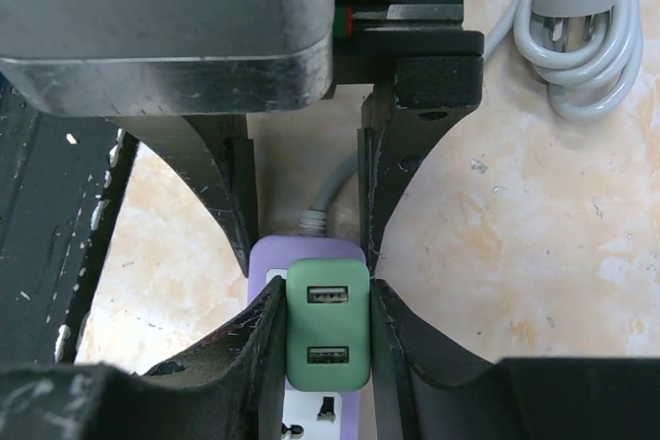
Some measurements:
Q1. Express the location of the green plug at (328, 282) relative to the camera as a 3D vector in inches, with the axes being x right, y down, z forward.
A1. (-0.2, 0.6, 5.0)

Q2. Output the position of the purple power strip relative to the camera: x, y, z in inches, axes x right, y down, z forward.
A2. (-1.1, 0.3, 6.9)

